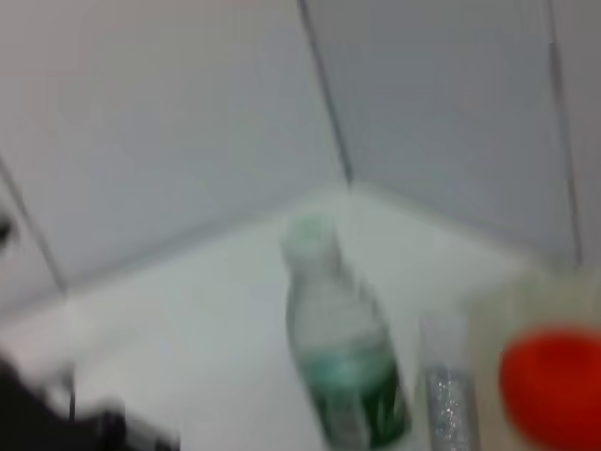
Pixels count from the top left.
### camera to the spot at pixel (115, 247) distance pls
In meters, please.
0.807 m

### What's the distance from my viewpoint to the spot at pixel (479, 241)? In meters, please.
0.639 m

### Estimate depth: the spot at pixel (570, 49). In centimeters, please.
45.8 cm

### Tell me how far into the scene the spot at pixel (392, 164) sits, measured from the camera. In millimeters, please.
769 mm

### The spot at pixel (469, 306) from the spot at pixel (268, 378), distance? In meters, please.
0.170 m

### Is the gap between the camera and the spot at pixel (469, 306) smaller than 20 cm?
no

